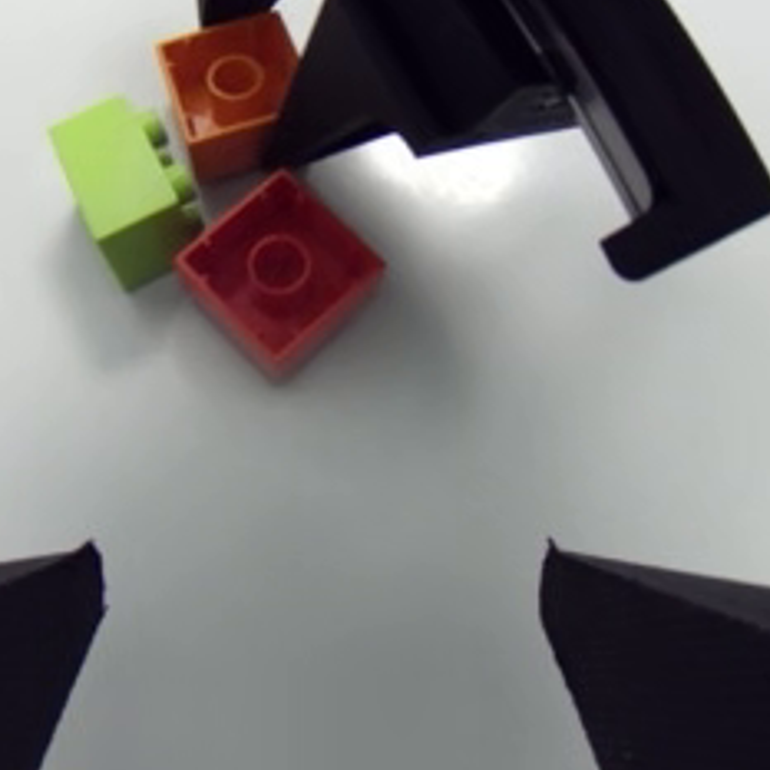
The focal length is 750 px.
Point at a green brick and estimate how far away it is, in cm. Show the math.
Pixel: (133, 193)
Edge pixels: (81, 213), (175, 166)
Apparent span = √((175 - 81)² + (213 - 166)²) = 105 px
Real span ≈ 2.2 cm
Distance = focal length · real span / apparent span = 750 · 2.2 / 105 = 15.7 cm
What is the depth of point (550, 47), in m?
0.095
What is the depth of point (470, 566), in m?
0.163
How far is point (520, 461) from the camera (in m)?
0.168
